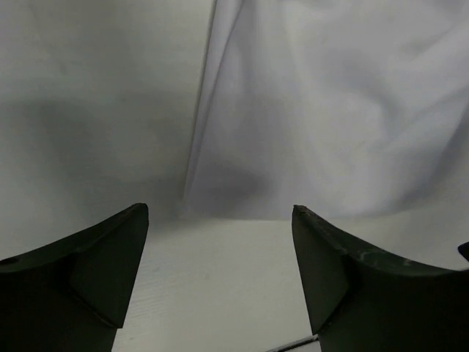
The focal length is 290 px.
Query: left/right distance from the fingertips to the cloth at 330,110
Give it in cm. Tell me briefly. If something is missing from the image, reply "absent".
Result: Around 7.1 cm right.
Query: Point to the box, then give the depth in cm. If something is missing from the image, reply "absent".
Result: absent
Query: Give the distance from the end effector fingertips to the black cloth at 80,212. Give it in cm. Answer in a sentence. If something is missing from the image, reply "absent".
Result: absent
